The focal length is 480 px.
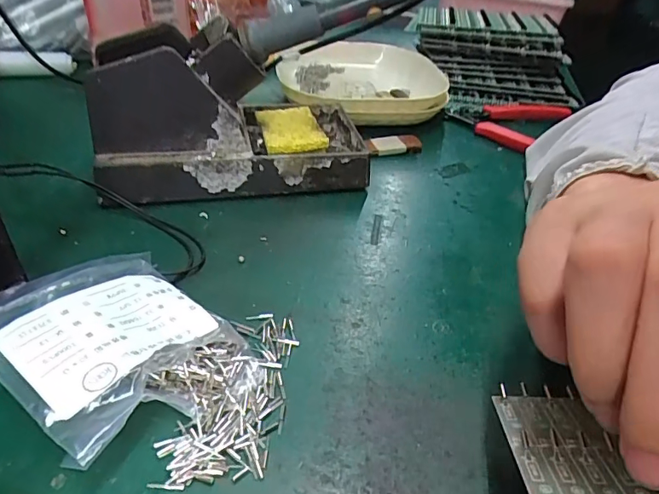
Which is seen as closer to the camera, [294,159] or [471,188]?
[294,159]

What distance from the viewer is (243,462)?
0.168 meters

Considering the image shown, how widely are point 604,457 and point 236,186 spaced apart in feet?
0.740

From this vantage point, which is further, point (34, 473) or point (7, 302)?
point (7, 302)

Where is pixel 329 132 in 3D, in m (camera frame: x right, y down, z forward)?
(0.000, -0.084, 0.351)

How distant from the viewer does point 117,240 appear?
0.257 m

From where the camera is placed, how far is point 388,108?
1.188 ft

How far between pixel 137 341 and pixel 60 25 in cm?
36.5

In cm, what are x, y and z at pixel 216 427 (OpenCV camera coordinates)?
(-4.1, 6.6, 17.7)

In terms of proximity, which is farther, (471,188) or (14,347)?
(471,188)

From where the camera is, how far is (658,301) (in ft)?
0.338

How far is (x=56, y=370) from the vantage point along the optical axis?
0.165 metres

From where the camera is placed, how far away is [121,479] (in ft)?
0.537

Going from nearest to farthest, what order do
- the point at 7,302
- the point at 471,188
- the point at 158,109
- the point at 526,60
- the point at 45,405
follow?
the point at 45,405, the point at 7,302, the point at 158,109, the point at 471,188, the point at 526,60

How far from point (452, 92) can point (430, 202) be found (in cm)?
19.0

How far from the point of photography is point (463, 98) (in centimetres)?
44.4

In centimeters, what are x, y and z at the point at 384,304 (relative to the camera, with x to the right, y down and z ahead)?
(2.7, 2.8, 23.4)

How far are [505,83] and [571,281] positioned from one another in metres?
0.393

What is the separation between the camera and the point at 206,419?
178mm

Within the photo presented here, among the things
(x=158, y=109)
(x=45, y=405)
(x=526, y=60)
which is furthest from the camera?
(x=526, y=60)

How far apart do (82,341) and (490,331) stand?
172 millimetres

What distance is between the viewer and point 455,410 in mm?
190

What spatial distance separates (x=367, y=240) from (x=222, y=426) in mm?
132
